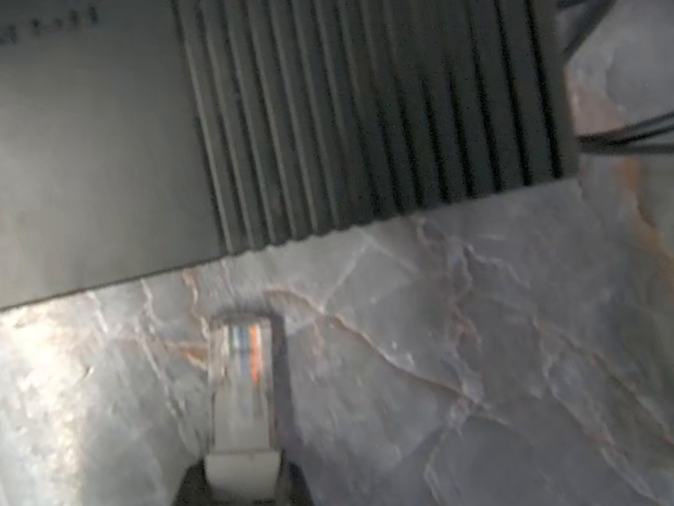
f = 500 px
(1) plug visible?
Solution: Yep
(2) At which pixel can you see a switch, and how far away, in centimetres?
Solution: x=19, y=93, 5.8 cm
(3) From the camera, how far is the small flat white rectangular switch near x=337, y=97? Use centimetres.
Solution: I can't find the small flat white rectangular switch in this picture.
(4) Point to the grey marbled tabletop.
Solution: x=477, y=398
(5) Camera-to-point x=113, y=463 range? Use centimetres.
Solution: Point x=113, y=463 sits about 9.2 cm away.
